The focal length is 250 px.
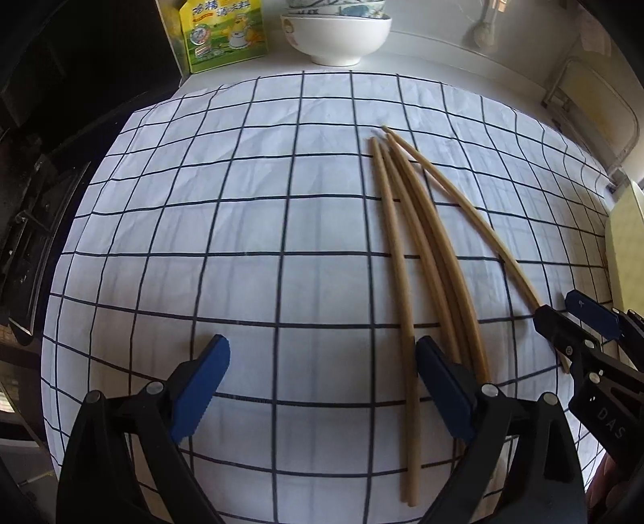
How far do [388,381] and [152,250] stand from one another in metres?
0.165

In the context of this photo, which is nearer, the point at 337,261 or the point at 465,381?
the point at 465,381

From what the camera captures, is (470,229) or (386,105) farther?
(386,105)

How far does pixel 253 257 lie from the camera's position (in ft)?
0.444

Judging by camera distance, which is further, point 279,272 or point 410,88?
point 410,88

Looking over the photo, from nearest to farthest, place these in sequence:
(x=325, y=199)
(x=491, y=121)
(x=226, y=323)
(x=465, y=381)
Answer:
(x=465, y=381), (x=226, y=323), (x=325, y=199), (x=491, y=121)

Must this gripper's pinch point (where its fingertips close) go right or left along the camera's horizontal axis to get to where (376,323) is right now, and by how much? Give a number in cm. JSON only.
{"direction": "right", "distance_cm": 2.8}

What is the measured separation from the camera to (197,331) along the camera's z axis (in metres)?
0.120

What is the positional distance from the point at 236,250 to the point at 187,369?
7.6cm

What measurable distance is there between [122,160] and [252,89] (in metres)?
0.154

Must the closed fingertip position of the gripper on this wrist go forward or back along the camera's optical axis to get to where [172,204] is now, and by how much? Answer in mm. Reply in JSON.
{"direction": "forward", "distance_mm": 22}

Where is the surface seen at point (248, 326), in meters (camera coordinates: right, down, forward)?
(-0.038, 0.029, 0.121)

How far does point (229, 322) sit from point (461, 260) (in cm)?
13.8

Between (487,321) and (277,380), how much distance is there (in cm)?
12.1

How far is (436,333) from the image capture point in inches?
4.61

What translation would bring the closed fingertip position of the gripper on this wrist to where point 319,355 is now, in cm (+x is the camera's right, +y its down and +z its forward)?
(-0.1, 0.6, -1.5)

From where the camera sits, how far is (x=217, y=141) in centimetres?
17.4

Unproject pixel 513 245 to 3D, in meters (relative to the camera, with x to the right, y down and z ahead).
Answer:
(0.138, -0.018, 0.137)

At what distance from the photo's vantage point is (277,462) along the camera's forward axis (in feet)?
0.311

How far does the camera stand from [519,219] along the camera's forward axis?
14.6cm

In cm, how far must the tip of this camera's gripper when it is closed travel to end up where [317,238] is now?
5.4

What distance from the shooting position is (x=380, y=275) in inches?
5.10

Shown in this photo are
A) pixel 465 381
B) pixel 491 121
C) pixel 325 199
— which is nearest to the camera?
pixel 465 381

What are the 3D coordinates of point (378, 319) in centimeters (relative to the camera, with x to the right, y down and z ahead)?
(2.9, 2.4, 12.1)

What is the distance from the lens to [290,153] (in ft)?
0.541

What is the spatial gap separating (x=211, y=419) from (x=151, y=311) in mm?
73

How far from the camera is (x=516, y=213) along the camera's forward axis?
0.485ft
